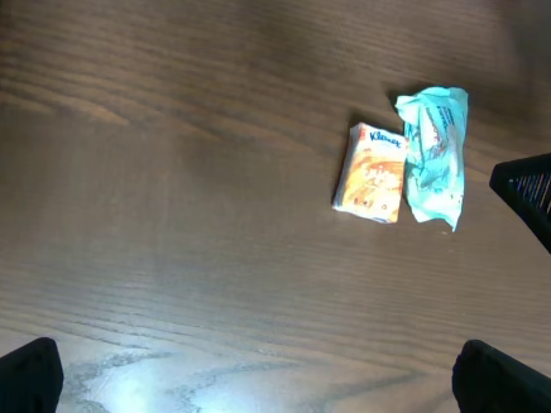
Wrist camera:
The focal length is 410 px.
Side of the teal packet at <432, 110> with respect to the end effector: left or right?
For the teal packet at <432, 110>, it's right.
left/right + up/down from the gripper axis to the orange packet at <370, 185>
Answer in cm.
The alignment correction needed for the orange packet at <370, 185> in the gripper's frame is 9.2 cm to the right and 5.1 cm down.
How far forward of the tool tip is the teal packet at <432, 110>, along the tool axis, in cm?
Around 27.1 cm to go.
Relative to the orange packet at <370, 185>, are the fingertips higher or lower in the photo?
The fingertips are lower in the photo.
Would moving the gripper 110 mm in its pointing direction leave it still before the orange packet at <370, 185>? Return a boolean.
True
